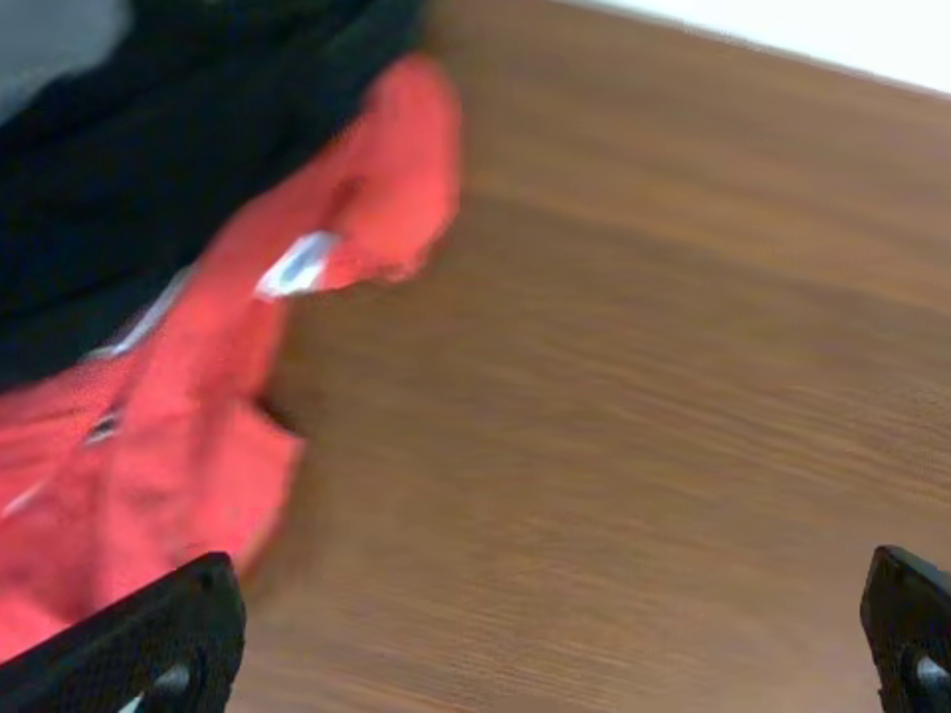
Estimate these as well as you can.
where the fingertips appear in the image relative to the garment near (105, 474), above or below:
below
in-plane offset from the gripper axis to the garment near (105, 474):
left: 6.7 in, down: 2.9 in
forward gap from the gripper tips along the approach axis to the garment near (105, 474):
4.9 in
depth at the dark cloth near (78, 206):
11.3 in
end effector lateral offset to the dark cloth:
left: 8.6 in
